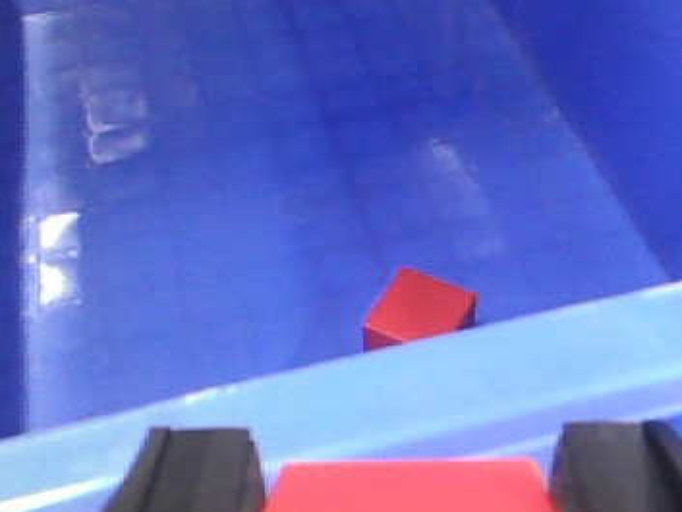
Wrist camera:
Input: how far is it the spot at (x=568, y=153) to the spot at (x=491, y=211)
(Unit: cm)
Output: 6.0
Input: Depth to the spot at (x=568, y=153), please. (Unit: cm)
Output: 48.8
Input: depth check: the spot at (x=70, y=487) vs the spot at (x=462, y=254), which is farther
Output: spot at (x=462, y=254)
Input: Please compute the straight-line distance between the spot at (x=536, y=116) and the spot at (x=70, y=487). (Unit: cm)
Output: 38.2
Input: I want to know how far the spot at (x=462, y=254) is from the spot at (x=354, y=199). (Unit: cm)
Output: 6.5
